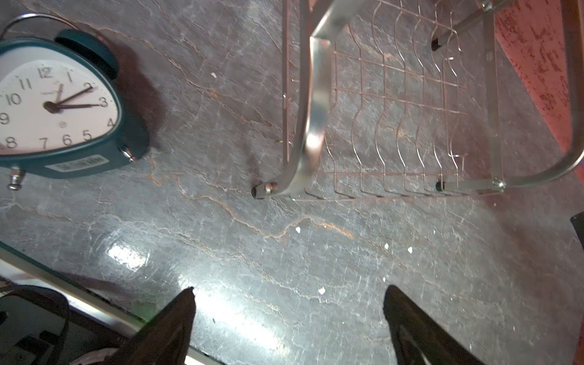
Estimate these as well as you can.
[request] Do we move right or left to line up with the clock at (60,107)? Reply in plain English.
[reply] Left, no doubt.
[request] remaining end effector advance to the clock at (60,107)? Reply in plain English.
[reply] About 8.0 centimeters.
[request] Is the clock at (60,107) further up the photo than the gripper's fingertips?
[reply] Yes.
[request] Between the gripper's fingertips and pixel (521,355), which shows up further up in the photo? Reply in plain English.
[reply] The gripper's fingertips are further up in the photo.
